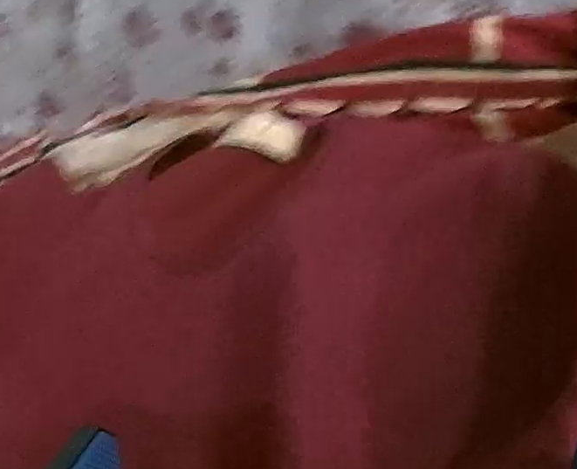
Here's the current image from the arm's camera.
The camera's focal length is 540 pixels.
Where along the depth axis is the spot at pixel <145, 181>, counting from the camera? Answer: 29.1 centimeters
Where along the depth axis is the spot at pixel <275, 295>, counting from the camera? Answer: 21.2 centimeters
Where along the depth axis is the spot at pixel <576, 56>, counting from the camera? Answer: 26.3 centimeters
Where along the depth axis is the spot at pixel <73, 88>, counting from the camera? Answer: 39.1 centimeters
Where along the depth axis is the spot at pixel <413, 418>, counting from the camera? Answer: 16.2 centimeters
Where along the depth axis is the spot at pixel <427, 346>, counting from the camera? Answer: 18.0 centimeters
